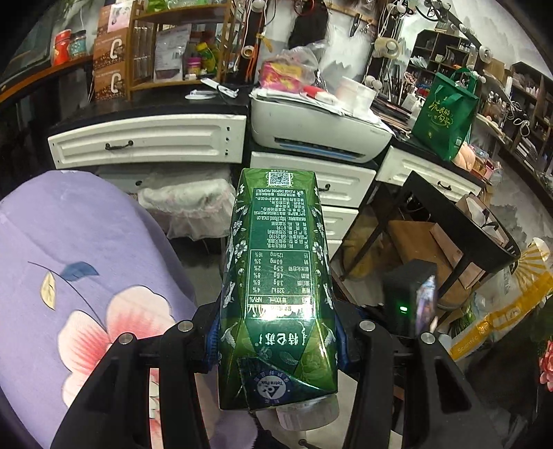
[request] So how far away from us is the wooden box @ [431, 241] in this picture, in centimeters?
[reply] Somewhere near 70.4 cm.
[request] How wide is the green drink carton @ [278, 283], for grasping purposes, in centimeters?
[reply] Something like 4.3 cm.
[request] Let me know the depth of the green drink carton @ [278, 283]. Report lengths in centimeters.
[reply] 8.0 cm, roughly.
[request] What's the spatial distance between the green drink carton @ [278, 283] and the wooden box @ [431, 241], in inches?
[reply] Around 35.1 in, point to point.
